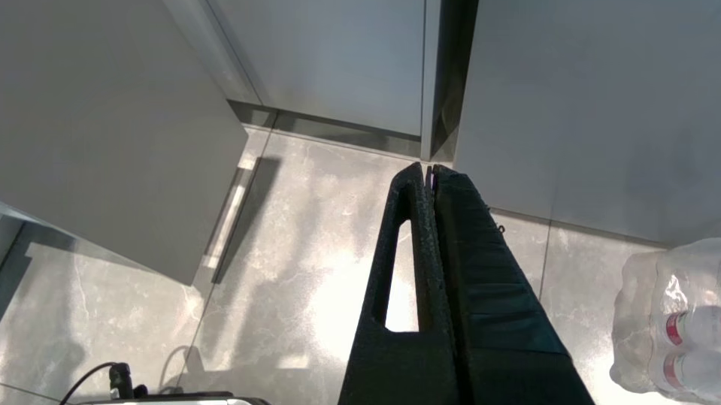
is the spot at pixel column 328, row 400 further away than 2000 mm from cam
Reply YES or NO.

NO

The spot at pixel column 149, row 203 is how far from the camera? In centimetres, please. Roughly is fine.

Depth: 68 cm.

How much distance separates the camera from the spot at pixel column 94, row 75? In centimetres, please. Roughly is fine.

Looks like 54 cm.

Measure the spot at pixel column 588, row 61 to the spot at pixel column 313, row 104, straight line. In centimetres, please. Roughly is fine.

About 50 cm, straight-line.

